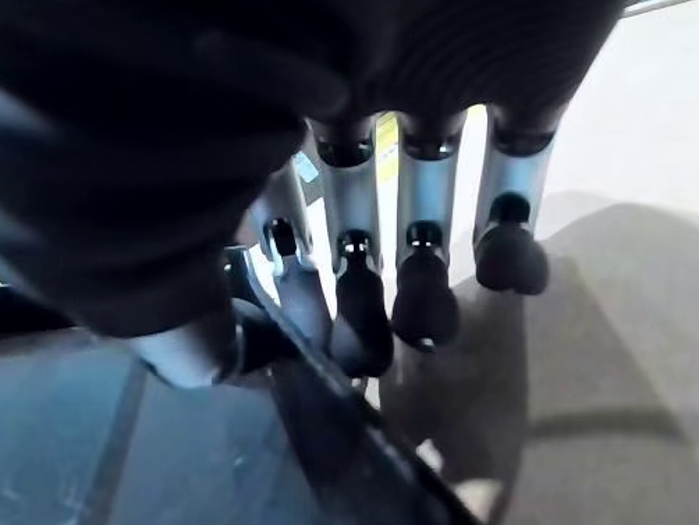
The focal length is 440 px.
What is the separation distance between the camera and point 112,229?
78 millimetres

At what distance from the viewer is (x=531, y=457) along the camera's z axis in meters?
0.117

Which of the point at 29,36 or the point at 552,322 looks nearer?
the point at 29,36

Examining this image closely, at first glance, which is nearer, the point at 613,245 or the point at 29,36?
the point at 29,36

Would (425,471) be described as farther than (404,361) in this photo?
No

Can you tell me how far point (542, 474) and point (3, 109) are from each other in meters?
0.136

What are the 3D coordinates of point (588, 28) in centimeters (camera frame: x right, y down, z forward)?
(5.6, -5.4, 10.7)

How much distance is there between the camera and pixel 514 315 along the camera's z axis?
0.589 feet

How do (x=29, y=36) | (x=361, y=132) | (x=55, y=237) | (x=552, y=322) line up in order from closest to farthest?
(x=29, y=36)
(x=55, y=237)
(x=361, y=132)
(x=552, y=322)

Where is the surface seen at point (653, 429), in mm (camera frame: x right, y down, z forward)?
(78, 42, 105)

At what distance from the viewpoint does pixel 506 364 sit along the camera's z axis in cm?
17.0

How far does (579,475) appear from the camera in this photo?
0.105 m

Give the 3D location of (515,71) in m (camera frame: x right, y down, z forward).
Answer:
(0.042, -0.048, 0.115)

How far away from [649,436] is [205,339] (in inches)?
4.52

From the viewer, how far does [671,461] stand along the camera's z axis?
0.296ft

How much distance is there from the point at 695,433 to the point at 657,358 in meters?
0.057

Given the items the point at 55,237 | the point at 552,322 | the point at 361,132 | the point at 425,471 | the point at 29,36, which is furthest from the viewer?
the point at 552,322

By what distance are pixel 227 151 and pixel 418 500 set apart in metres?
0.068

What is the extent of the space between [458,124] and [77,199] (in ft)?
0.351

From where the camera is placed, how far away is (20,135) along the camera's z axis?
80 millimetres

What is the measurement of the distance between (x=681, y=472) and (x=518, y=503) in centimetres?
3.5

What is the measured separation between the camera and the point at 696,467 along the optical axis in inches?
3.34

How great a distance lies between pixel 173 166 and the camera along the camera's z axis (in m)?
0.072
